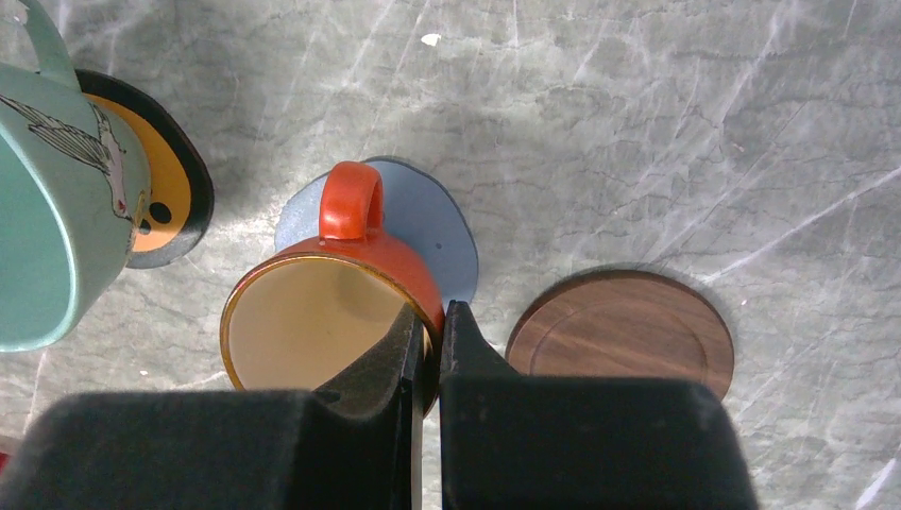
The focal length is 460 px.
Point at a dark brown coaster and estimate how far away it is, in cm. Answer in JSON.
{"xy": [617, 323], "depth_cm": 18.0}
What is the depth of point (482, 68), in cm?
15.4
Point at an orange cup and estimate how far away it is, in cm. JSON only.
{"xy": [313, 305], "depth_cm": 14.1}
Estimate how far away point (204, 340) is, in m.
0.221
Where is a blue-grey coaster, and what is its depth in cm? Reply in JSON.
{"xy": [423, 217], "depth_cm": 17.6}
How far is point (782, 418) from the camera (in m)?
0.194
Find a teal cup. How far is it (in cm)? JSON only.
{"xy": [73, 158], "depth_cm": 13.2}
